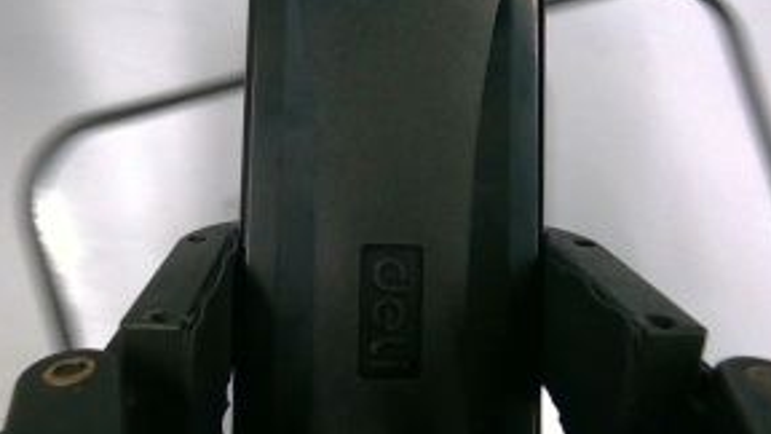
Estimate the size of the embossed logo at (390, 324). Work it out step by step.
Physical size ~ 1.8 cm
Edges: (390, 245), (390, 376)
Apparent size = 376 - 245 = 131 px
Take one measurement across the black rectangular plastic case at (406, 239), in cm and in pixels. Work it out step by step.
Physical size ~ 4.0 cm
Edges: (245, 236), (537, 242)
Apparent size = sqrt((537 - 245)**2 + (242 - 236)**2) = 292 px
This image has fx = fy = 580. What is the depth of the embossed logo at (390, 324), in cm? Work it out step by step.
Distance from the camera = focal length * physical size / apparent size = 580 * 1.8 / 131 = 8.0 cm
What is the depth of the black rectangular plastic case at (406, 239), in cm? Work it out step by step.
Distance from the camera = focal length * physical size / apparent size = 580 * 4.0 / 292 = 7.9 cm
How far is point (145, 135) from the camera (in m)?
0.120
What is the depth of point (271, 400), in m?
0.079
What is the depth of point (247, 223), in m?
0.082
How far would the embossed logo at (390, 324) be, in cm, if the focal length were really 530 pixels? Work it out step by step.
Distance from the camera = focal length * physical size / apparent size = 530 * 1.8 / 131 = 7.3 cm
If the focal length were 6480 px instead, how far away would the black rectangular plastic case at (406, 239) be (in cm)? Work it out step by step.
Distance from the camera = focal length * physical size / apparent size = 6480 * 4.0 / 292 = 88.8 cm
